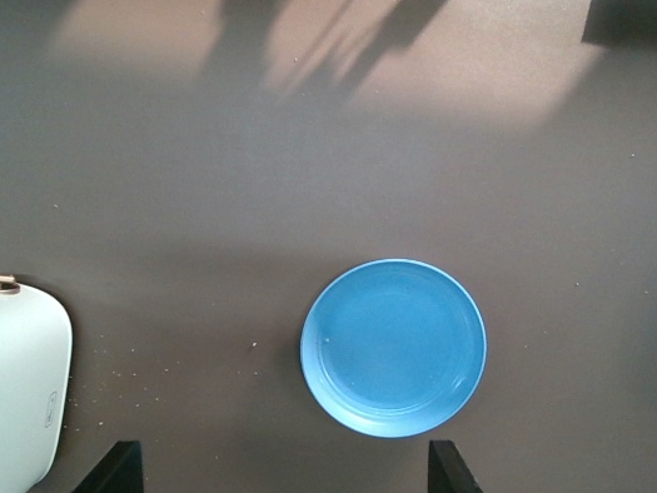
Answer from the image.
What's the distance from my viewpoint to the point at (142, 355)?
About 53.0cm from the camera.
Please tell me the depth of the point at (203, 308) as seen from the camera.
52.8cm, roughly.
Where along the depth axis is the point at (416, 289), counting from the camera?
It's roughly 52.4cm from the lens.
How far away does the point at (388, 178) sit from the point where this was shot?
Maybe 52.2cm.
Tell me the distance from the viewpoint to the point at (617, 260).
The camera is 54.1cm from the point at (617, 260).
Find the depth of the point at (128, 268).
Estimated at 52.0cm.
